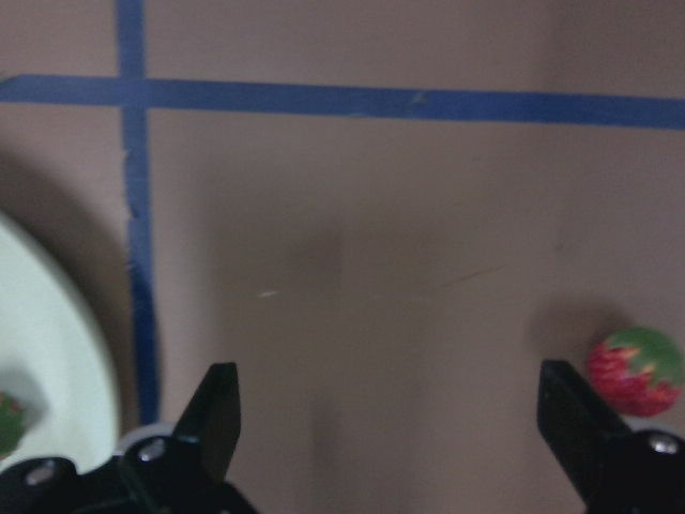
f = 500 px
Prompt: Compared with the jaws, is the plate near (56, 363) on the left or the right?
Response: left

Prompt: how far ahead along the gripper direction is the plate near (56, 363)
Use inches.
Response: 1.3in

